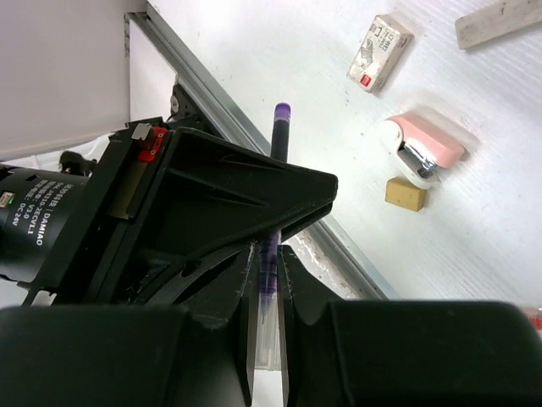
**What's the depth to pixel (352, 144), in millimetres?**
339

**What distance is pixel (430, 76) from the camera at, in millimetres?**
261

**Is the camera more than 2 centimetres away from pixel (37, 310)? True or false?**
true

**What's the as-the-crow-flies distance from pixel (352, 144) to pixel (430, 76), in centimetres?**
9.8

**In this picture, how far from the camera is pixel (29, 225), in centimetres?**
13.7

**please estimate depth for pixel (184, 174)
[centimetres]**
14.8

